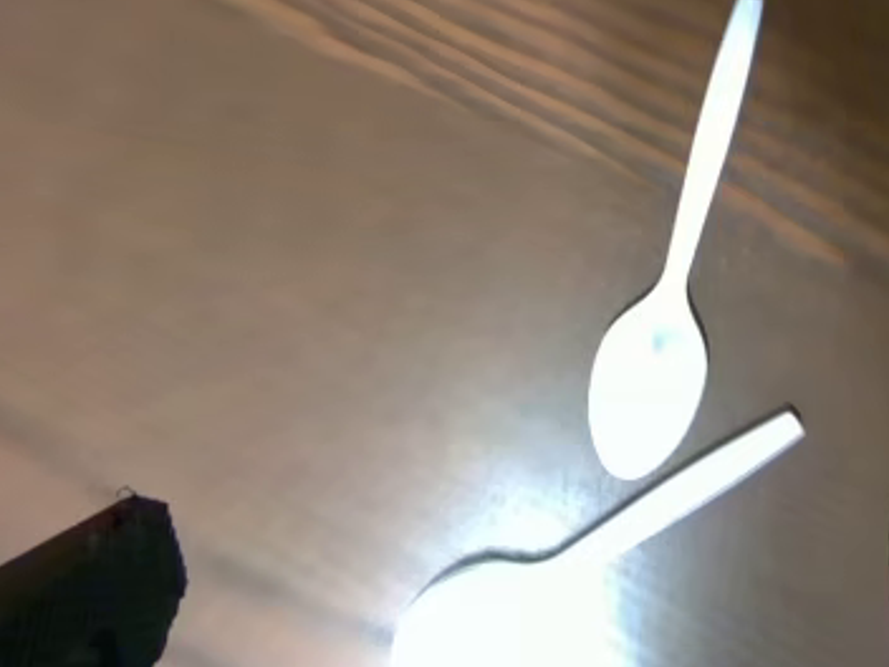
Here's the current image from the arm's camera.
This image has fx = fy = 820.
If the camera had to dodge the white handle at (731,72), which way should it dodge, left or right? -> left
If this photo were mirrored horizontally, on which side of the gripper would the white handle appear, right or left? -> left
